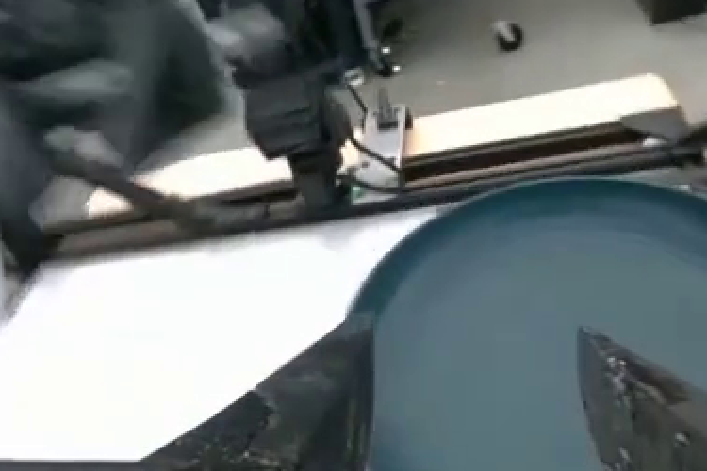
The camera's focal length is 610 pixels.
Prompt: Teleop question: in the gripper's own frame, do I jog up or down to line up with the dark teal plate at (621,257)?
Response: down

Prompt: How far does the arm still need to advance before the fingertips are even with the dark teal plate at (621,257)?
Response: 17.7 cm

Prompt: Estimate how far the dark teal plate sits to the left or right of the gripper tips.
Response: right 9.3 cm

